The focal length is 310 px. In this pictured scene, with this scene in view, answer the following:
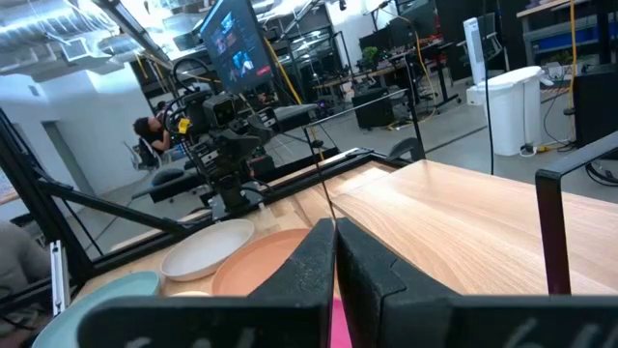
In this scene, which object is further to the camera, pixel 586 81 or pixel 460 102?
pixel 460 102

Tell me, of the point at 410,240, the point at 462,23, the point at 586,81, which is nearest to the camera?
the point at 410,240

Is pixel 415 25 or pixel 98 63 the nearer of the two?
pixel 415 25

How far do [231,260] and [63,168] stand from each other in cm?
525.5

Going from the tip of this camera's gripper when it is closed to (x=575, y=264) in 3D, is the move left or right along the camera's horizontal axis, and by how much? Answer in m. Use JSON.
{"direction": "right", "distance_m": 0.227}

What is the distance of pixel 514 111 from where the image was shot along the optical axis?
2.156 metres

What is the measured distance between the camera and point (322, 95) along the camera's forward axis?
4.514m

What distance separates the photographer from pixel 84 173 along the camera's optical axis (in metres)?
4.753

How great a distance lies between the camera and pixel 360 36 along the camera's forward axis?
4561 mm

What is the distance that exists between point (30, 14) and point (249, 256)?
4.757 metres

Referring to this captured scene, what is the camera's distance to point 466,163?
2.327 m

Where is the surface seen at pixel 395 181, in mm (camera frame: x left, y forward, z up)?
(-154, 556, -10)

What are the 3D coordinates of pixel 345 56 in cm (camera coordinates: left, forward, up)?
(-53.7, 455.8, 172.8)

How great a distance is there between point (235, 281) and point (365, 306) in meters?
0.441

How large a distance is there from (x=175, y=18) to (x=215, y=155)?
469.0 centimetres

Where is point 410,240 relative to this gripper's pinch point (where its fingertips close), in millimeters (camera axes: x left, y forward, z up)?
(-115, 275, -61)

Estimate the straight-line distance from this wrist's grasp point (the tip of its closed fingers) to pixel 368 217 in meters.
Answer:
0.366

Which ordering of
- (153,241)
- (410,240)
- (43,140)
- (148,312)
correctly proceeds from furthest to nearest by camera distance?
(43,140) → (153,241) → (410,240) → (148,312)

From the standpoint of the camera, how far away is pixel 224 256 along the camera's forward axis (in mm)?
558

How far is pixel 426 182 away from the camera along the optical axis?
0.514 meters

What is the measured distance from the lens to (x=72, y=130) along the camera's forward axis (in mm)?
4644

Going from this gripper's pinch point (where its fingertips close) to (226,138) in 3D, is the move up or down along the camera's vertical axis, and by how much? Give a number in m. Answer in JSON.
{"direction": "up", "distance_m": 0.082}

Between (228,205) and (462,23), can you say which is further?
(462,23)

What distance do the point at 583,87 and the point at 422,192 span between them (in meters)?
1.994

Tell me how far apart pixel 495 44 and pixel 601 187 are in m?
2.463

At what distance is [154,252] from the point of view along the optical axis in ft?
2.227

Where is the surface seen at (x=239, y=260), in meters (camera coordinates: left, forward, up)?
(0.116, 0.531, -0.143)
